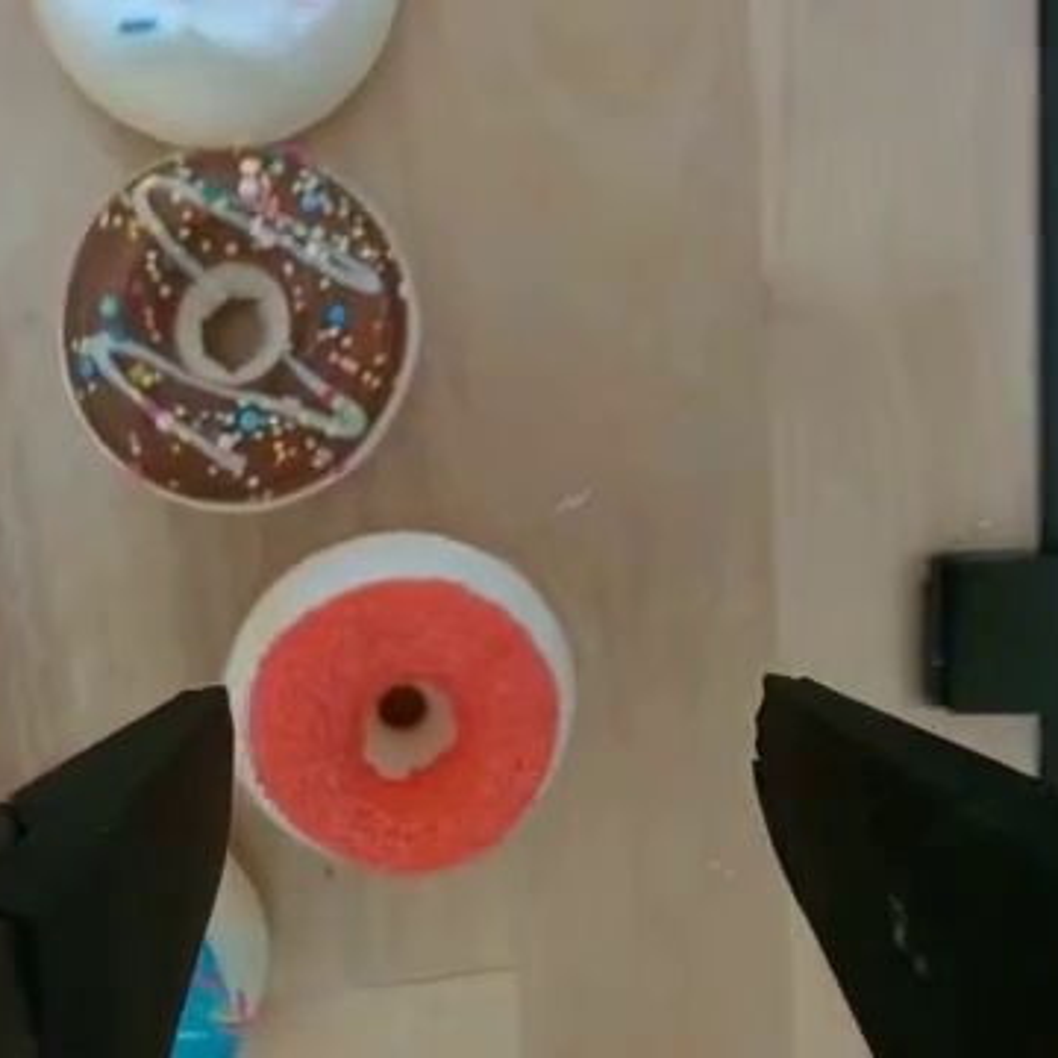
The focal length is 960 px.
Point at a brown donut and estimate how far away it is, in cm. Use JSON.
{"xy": [230, 224], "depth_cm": 12.1}
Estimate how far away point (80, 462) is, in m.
0.141
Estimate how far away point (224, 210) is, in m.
0.120
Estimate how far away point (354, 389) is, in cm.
12.5
